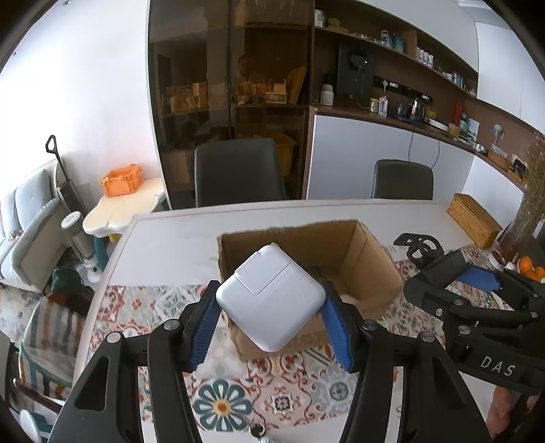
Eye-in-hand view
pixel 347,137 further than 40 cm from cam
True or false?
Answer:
True.
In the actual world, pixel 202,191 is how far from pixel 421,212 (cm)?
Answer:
Approximately 91.0 cm.
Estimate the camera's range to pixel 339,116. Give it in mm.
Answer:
Approximately 896 mm.
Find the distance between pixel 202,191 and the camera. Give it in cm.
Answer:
Approximately 86.7 cm.
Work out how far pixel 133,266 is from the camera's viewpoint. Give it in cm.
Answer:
Approximately 43.5 cm.
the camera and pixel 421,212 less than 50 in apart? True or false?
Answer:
True.
